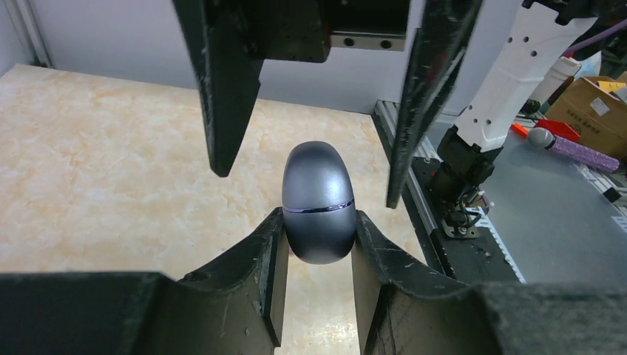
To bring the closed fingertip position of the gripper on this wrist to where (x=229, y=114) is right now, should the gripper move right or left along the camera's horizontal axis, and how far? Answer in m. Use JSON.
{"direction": "left", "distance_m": 0.044}

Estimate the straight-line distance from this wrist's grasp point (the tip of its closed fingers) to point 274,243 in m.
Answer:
0.044

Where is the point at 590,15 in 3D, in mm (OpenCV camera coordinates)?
(281, -168, 327)

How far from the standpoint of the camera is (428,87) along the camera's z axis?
0.383ft

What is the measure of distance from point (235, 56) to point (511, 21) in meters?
0.779

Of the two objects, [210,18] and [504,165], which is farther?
[504,165]

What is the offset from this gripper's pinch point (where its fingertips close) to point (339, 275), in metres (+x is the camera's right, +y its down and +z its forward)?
(0.029, 0.116, 0.291)

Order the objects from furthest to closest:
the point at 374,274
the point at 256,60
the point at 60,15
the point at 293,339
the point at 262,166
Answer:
1. the point at 60,15
2. the point at 262,166
3. the point at 293,339
4. the point at 256,60
5. the point at 374,274

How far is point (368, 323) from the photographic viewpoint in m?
0.098

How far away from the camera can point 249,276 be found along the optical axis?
0.247ft

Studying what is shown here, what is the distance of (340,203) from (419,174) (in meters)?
0.539

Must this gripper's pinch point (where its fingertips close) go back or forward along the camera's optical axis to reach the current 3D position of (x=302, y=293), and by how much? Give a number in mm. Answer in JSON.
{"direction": "forward", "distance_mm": 259}

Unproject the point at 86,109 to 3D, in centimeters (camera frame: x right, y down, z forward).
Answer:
(-40.1, -11.8, 54.5)

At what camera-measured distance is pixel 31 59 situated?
61.4 cm

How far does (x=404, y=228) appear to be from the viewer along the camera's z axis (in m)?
0.530

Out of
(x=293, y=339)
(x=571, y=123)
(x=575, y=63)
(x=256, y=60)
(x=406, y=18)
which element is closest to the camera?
(x=406, y=18)

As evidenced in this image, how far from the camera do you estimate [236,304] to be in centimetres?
6.2

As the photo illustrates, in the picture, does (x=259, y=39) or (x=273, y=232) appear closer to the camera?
(x=273, y=232)

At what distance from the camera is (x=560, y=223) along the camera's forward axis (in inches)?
24.95

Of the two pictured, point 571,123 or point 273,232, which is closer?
point 273,232

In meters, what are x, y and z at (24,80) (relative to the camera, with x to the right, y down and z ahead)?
(-0.517, -0.169, 0.555)

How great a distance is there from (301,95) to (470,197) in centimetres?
44.2

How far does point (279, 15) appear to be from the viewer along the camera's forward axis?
0.517 ft

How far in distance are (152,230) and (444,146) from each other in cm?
45.7

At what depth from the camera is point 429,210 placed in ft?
1.870

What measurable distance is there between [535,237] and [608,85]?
9.570 feet

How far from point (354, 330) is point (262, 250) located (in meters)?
0.345
